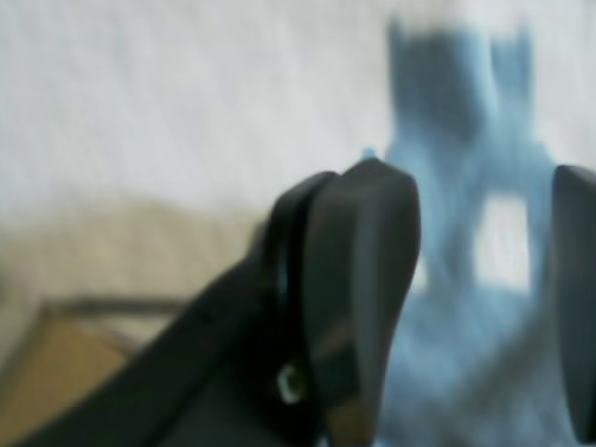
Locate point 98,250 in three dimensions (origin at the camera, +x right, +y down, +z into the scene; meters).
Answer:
(-0.048, 0.007, 0.180)

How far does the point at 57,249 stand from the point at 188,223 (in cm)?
3.2

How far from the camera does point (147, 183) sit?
0.579 feet

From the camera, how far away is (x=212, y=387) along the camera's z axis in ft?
0.24

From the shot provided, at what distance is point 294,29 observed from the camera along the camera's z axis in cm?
17.2

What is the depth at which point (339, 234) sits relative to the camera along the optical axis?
0.09 metres

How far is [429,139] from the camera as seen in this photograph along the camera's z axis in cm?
16.8

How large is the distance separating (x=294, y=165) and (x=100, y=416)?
0.360 feet

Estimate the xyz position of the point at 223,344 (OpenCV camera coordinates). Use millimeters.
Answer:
(-8, 14, 79)

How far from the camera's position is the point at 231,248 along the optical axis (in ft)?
0.58

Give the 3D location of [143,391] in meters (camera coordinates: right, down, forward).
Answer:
(-0.015, 0.018, 0.074)

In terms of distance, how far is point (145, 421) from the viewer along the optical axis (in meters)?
0.07

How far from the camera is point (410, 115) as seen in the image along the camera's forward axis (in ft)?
0.56

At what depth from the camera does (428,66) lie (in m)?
0.17
